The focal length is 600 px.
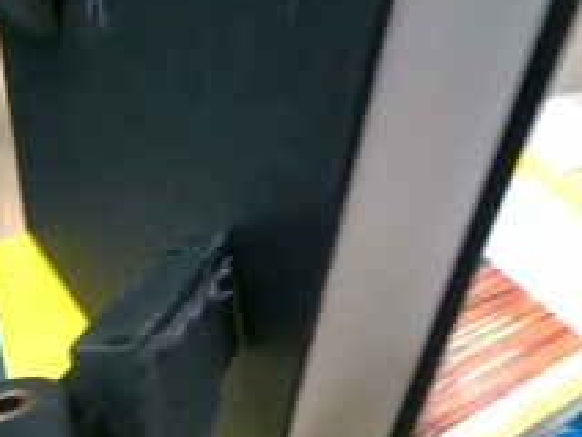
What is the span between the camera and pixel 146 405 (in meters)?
0.066

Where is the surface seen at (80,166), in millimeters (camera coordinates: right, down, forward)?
(-54, -14, 166)

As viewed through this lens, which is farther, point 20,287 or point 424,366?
point 20,287

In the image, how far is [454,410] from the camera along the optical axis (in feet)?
0.532

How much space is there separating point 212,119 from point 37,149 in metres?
0.107

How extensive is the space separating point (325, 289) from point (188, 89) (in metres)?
0.045

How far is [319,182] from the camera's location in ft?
0.284

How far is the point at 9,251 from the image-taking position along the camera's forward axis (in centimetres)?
20.9

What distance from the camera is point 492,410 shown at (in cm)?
16.2

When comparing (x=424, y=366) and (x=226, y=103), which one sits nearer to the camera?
(x=226, y=103)

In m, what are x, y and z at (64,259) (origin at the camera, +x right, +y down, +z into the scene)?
(-0.069, 0.013, 0.196)

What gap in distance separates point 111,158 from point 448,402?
11.0cm

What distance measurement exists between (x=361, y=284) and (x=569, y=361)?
0.112m

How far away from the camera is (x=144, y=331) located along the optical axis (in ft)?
0.224

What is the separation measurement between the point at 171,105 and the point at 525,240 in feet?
0.503

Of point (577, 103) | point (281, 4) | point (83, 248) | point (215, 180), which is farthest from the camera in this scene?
point (577, 103)

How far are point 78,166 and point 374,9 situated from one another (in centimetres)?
11.7

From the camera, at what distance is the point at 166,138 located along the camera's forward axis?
123 mm

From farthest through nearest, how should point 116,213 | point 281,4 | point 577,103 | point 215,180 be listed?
point 577,103 > point 116,213 > point 215,180 > point 281,4

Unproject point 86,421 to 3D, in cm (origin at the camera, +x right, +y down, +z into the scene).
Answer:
(-2.2, 2.2, 6.7)

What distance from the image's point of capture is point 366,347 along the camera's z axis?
0.110m

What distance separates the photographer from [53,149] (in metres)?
0.181

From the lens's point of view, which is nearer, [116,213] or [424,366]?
[424,366]
